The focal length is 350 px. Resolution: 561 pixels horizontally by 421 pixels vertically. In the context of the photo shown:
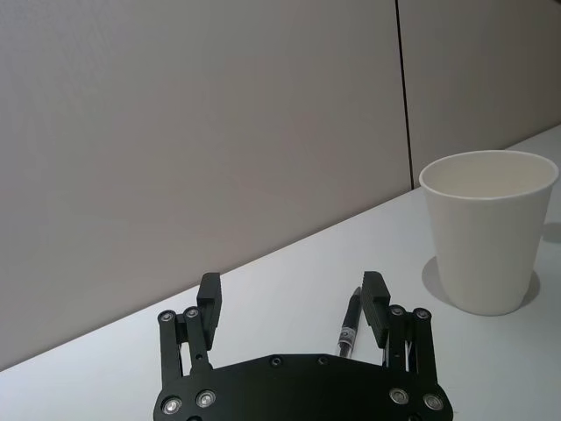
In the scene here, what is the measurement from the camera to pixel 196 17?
0.329 meters

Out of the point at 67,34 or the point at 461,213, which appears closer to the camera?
the point at 461,213

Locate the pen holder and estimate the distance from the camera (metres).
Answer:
[486,232], 0.224 metres

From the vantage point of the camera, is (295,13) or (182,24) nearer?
(182,24)

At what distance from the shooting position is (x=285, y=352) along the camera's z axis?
295 millimetres

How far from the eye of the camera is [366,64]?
0.419 metres

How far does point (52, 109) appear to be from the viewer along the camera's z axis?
12.03 inches

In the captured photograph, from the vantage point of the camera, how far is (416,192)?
0.496 m

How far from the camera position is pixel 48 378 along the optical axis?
0.331m

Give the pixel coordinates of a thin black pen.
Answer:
(350, 323)

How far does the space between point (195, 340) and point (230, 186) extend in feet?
0.871

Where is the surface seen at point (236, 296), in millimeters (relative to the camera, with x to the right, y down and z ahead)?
(-47, 93, 377)

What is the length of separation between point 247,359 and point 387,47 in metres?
0.388

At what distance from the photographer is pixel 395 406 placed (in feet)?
0.347

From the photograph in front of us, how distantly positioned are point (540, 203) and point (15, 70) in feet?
1.348

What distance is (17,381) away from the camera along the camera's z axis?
1.108 ft

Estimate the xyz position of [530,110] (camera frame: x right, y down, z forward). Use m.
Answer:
(0.415, -0.167, 0.564)

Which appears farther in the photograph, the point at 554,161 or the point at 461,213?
the point at 554,161

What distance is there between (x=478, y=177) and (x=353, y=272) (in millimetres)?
151
